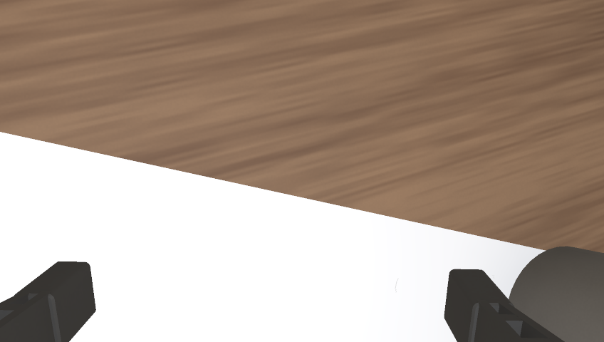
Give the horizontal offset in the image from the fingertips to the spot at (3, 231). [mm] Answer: Left 89 mm
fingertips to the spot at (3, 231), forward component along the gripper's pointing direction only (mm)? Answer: ~18 mm
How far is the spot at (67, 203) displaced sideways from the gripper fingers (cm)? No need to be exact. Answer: Left 7 cm
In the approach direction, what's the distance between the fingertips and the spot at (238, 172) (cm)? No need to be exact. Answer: ~4 cm
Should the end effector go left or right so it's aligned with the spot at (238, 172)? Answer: Left
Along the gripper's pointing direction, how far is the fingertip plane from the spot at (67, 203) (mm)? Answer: ~25 mm
